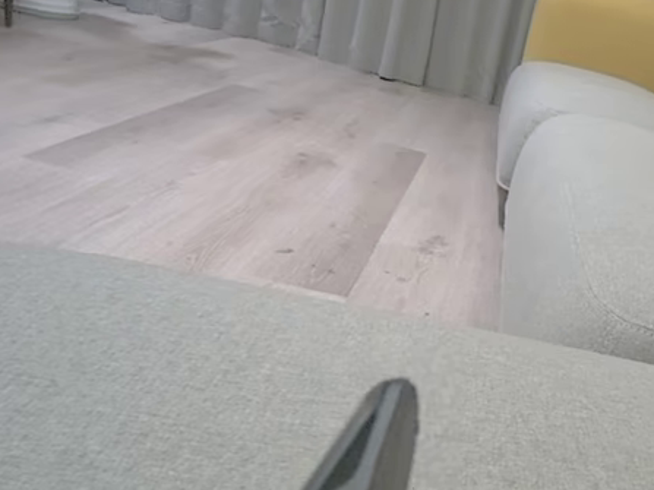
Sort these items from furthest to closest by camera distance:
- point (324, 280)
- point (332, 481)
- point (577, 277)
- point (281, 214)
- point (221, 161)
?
1. point (221, 161)
2. point (281, 214)
3. point (324, 280)
4. point (577, 277)
5. point (332, 481)

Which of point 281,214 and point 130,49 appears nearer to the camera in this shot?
point 281,214

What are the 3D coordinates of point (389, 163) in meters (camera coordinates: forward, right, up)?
(2.182, 0.184, 0.239)

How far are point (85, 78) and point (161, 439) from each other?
227.7 cm

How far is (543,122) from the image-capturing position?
1.492 m

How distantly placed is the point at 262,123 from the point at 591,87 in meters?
0.974

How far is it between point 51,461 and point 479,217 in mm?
1650

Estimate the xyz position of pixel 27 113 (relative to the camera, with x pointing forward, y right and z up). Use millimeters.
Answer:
(1991, -671, 296)

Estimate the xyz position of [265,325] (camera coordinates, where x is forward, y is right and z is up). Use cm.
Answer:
(39.2, -3.0, -4.2)

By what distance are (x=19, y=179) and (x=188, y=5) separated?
7.984 feet

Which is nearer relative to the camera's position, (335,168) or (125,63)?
(335,168)

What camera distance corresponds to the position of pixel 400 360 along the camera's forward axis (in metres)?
0.366

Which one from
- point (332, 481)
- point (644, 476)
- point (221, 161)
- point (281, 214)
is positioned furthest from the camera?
point (221, 161)

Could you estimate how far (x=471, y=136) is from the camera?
8.965ft

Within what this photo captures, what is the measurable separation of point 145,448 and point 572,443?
17.0 centimetres

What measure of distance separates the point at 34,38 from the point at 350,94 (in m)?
1.052

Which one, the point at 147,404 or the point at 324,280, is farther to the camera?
the point at 324,280

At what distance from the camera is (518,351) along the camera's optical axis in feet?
1.326

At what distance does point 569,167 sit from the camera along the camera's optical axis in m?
1.054

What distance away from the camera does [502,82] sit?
139.44 inches

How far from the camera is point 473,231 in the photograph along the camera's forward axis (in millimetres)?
1724

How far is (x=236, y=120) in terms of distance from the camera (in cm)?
229.1

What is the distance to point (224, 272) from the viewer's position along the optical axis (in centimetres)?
132.4
